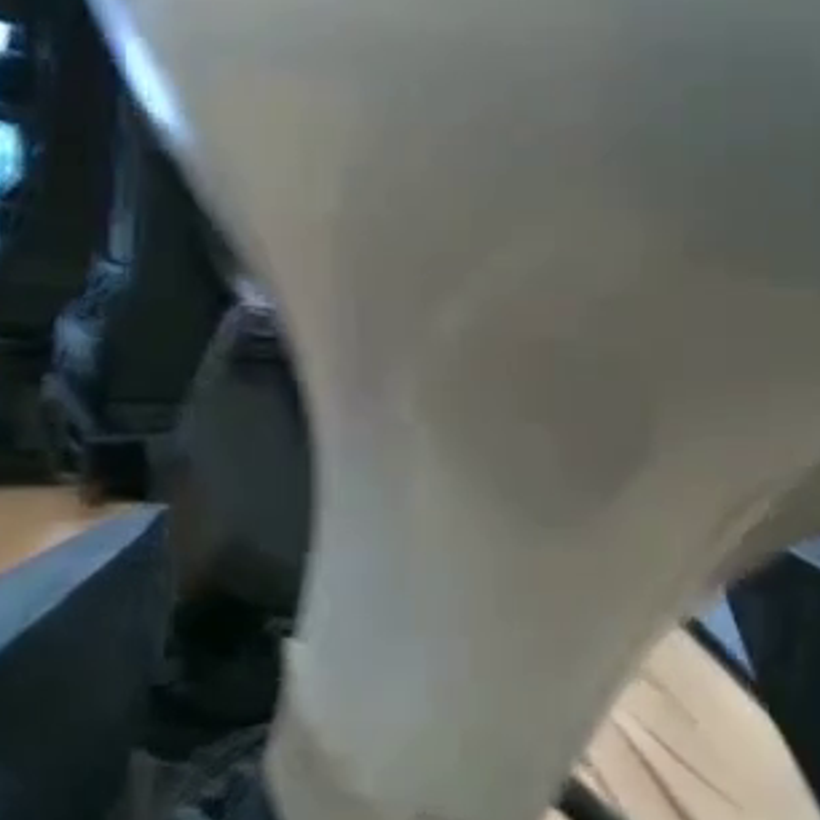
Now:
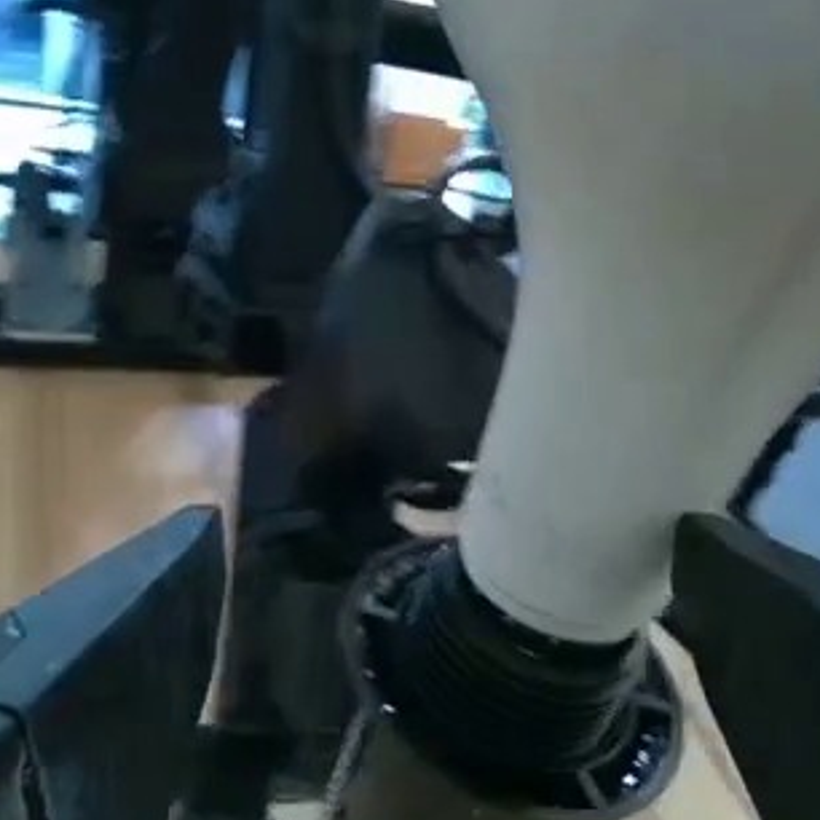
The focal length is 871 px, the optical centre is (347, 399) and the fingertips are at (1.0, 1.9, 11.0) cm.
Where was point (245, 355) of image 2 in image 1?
[116, 479]
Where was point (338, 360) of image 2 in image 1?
[193, 494]
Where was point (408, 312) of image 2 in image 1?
[271, 436]
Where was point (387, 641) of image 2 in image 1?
out of view
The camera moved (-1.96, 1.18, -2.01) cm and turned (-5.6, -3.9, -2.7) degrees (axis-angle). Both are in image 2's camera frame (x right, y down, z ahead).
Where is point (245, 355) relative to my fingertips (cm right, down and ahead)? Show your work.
Same point in image 1: (116, 479)
Lens distortion: small
With the camera's turn undone = (116, 479) rotated by (5.6, 3.9, 2.7) degrees = (178, 384)
Shift in x = 178 - 245 = -67 px
Pixels from centre = 178 - 347 = -169 px
Depth = (focal length × move right - pixels from centre × move ahead) / shift = (871 × (-1.96) - (-169) × (-2.01)) / (-67) = (-1707.16 - 339.69) / (-67) = -2046.85 / (-67) = 30.5 cm
Right of the camera = (x - centre x) × depth / focal length = (245 - 347) × 30.5 / 871 = -3.6 cm
Down from the camera = (y - centre y) × depth / focal length = (355 - 399) × 30.5 / 871 = -1.5 cm
From the fingertips = (right, down, depth) - fingertips = (-3.6, -1.5, 30.5) - (1.0, 1.9, 11.0) = (-4.6, -3.4, 19.5) cm
Between the fingers? no
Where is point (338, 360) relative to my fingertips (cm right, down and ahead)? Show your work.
Same point in image 1: (193, 494)
Lens distortion: small
With the camera's turn undone = (193, 494) rotated by (5.6, 3.9, 2.7) degrees = (252, 402)
Shift in x = 252 - 338 = -86 px
Pixels from centre = 252 - 347 = -95 px
Depth = (focal length × move right - pixels from centre × move ahead) / shift = (871 × (-1.96) - (-95) × (-2.01)) / (-86) = (-1707.16 - 190.95) / (-86) = -1898.11 / (-86) = 22.1 cm
Right of the camera = (x - centre x) × depth / focal length = (338 - 347) × 22.1 / 871 = -0.2 cm
Down from the camera = (y - centre y) × depth / focal length = (360 - 399) × 22.1 / 871 = -1.0 cm
From the fingertips = (right, down, depth) - fingertips = (-0.2, -1.0, 22.1) - (1.0, 1.9, 11.0) = (-1.2, -2.9, 11.1) cm
Between the fingers? no
